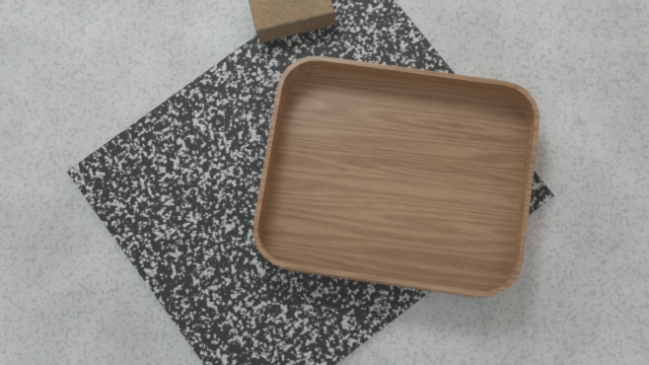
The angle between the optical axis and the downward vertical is 14 degrees.
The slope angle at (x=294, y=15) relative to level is 1 degree.
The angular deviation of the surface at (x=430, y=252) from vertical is 90 degrees.
